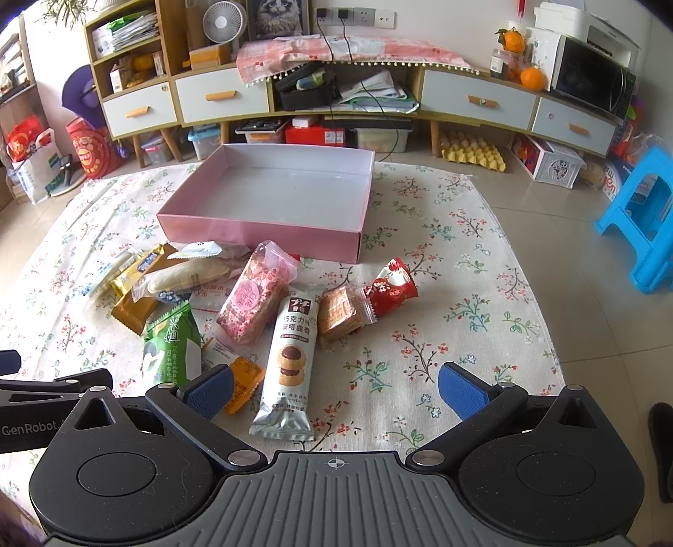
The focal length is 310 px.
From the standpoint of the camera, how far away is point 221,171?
1.482 ft

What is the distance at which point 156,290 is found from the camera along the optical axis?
259 mm

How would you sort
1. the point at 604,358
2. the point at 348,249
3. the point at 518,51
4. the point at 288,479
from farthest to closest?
the point at 518,51
the point at 604,358
the point at 348,249
the point at 288,479

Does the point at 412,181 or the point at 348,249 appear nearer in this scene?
the point at 348,249

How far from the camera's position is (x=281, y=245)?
336 mm

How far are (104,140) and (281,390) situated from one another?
1572mm

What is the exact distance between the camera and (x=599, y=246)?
0.86m

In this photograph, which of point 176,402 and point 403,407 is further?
point 403,407

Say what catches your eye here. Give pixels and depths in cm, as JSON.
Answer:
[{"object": "red packet", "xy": [390, 290], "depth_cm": 27.7}, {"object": "green packet", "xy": [172, 349], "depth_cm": 21.8}, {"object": "small orange packet", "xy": [244, 383], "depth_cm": 24.0}, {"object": "pink speckled bar", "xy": [256, 298], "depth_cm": 25.8}, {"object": "long silver cookie pack", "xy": [292, 358], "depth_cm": 23.7}, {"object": "empty pink box", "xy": [261, 229], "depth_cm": 32.1}]

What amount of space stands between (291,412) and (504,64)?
1.25 metres

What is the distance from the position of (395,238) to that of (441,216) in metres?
0.09

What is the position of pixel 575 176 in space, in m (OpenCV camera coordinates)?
(1.052, -0.502, 1.028)

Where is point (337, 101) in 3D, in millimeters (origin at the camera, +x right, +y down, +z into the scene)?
(-2, -671, 972)

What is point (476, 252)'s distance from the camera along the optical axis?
1.159ft

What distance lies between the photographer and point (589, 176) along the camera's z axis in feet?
3.56

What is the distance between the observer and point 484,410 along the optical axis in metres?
0.07

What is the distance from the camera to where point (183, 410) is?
7.2 centimetres

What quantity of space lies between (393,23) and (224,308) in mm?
1300
